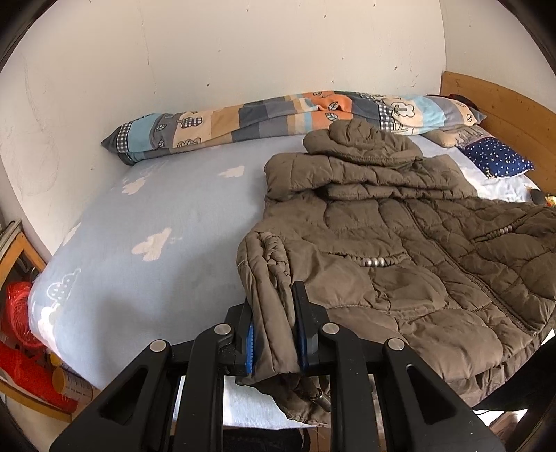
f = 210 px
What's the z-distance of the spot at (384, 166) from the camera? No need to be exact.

approximately 14 inches

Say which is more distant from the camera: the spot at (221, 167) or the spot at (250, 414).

the spot at (221, 167)

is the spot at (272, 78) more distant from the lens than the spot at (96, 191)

yes

